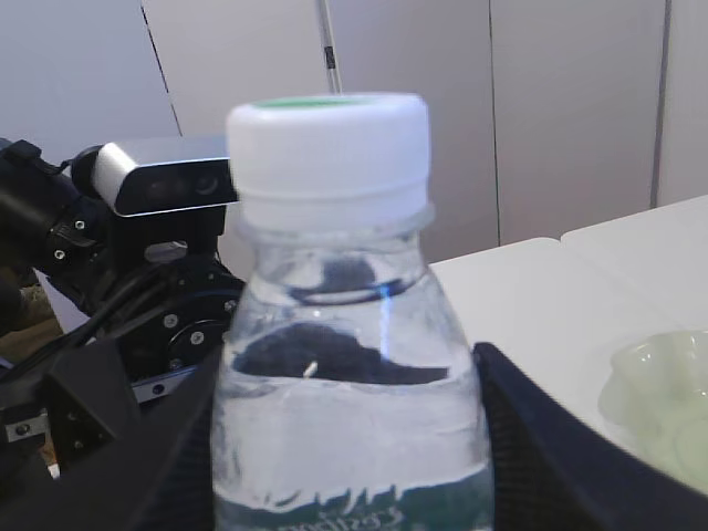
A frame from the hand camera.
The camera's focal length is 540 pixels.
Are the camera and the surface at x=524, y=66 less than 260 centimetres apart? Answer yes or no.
yes
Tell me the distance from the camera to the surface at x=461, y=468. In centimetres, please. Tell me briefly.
Depth: 9 centimetres.
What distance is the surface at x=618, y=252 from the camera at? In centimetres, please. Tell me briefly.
Somewhere near 82 centimetres.
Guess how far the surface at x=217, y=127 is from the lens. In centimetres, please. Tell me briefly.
About 133 centimetres from the camera.
